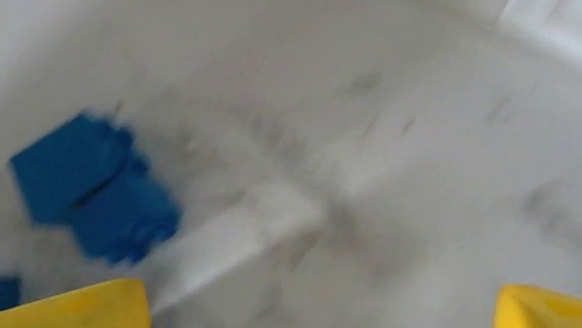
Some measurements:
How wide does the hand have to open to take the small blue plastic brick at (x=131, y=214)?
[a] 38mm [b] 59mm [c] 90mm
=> a
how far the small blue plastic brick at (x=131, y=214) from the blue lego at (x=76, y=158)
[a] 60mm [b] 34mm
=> b
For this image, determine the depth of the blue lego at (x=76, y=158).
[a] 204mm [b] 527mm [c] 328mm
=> a
